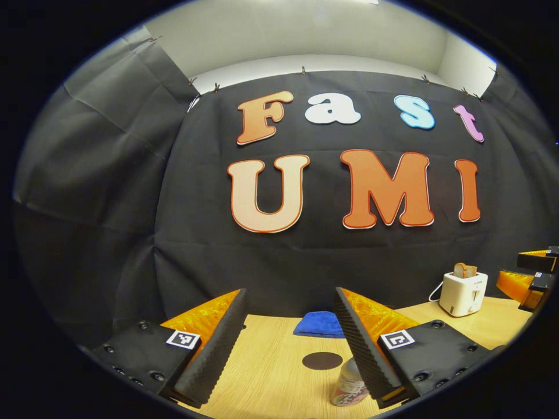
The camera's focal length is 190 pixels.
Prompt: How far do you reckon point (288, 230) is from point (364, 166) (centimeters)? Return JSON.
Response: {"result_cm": 30.3}

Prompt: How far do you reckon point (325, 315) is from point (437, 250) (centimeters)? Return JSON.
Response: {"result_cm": 41.5}

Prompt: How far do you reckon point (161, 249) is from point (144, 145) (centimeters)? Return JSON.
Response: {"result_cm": 44.2}

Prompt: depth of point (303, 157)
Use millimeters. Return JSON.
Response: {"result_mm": 537}

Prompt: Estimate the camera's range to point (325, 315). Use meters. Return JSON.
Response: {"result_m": 0.442}

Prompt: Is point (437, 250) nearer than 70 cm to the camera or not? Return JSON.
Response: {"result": true}

